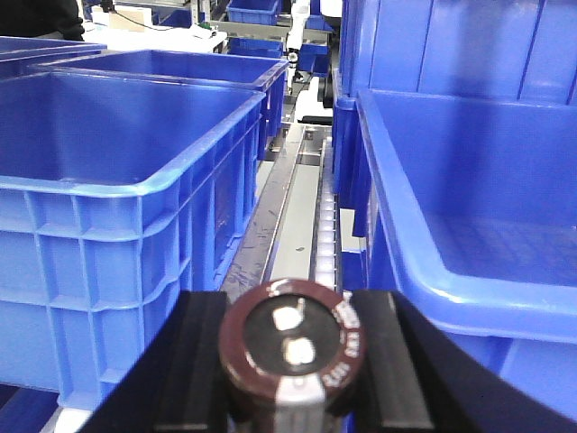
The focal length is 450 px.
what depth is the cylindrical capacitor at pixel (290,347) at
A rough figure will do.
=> Estimated at 8 centimeters.
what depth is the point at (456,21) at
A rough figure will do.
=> Estimated at 55 centimeters.
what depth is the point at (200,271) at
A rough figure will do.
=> Estimated at 38 centimeters.
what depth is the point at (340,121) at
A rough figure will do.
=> Estimated at 63 centimeters.
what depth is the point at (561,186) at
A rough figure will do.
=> Estimated at 59 centimeters.
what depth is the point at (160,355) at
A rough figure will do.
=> Estimated at 8 centimeters.
